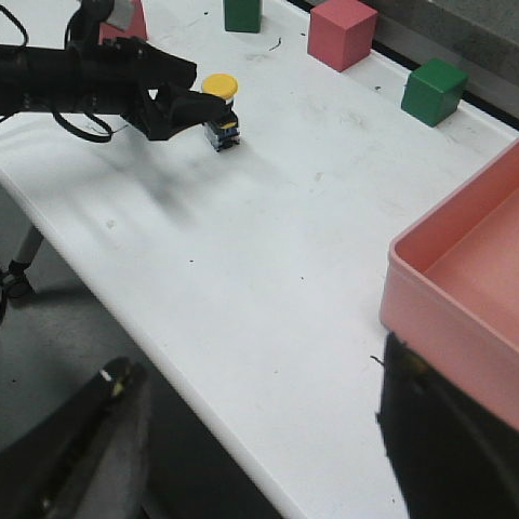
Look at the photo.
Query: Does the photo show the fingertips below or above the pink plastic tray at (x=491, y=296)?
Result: below
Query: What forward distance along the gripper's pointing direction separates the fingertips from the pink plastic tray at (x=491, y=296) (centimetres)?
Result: 33.7 centimetres
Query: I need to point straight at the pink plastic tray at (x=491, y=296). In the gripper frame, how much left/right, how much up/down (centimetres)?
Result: 20.8 centimetres to the right; 13.9 centimetres down
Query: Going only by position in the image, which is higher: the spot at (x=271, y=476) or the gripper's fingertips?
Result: the gripper's fingertips
